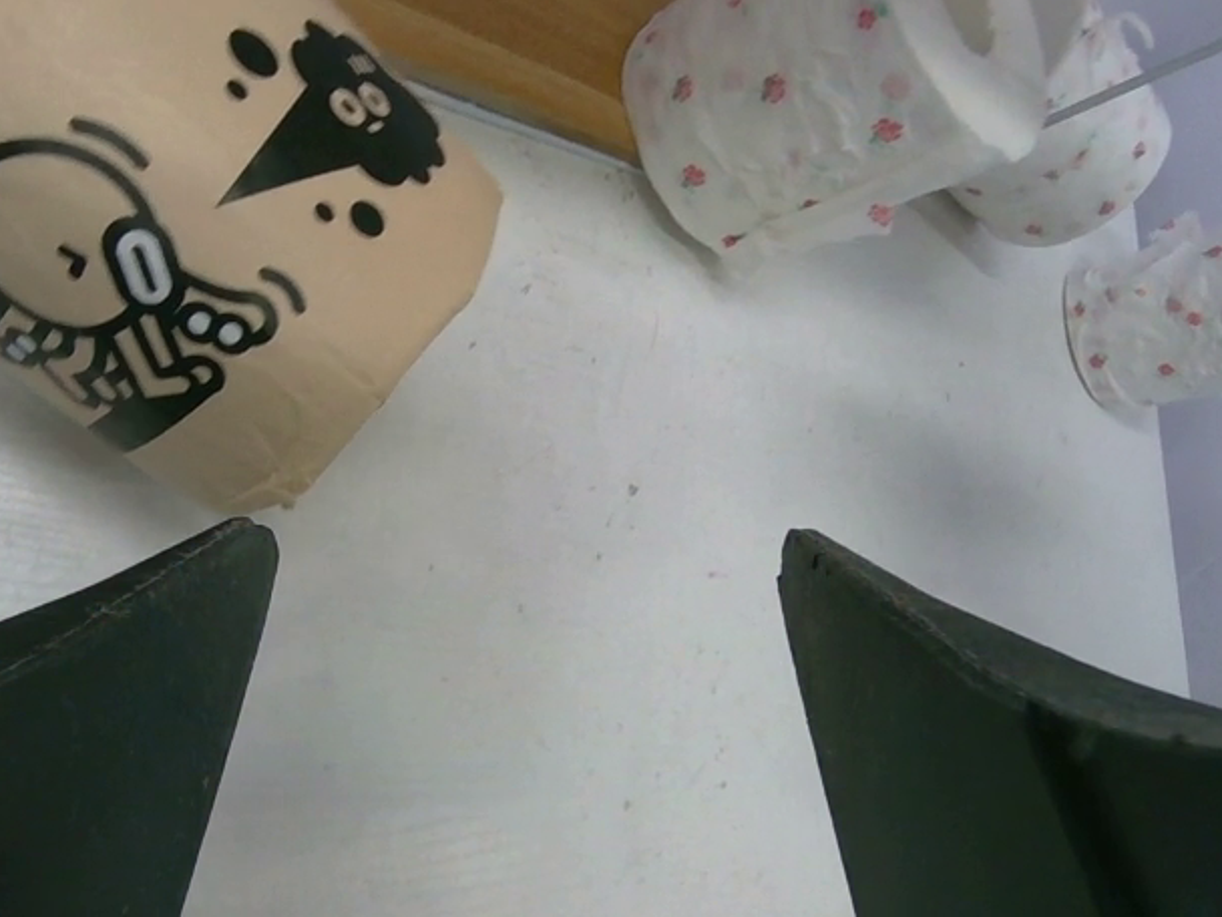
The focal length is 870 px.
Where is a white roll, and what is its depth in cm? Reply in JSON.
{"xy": [831, 81], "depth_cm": 28.2}
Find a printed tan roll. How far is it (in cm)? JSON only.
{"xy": [109, 137], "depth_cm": 14.8}
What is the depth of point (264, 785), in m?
0.238
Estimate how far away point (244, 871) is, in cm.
23.1
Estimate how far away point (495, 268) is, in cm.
31.3
